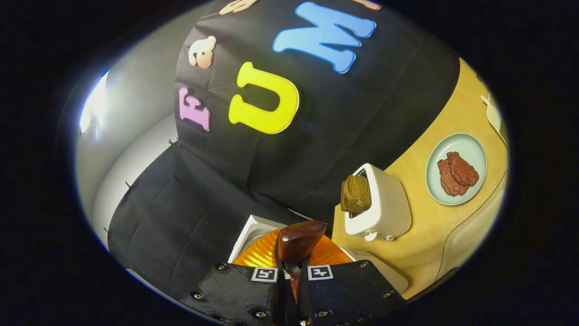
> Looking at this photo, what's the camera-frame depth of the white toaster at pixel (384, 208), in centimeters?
Maybe 26.1 centimeters.
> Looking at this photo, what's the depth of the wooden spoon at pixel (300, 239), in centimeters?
Maybe 6.8 centimeters.
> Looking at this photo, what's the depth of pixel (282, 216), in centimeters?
Maybe 79.7 centimeters.
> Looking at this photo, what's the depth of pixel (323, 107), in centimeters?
Maybe 45.1 centimeters.
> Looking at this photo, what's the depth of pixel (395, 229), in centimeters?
Maybe 25.3 centimeters.
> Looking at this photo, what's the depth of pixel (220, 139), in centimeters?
Maybe 70.2 centimeters.
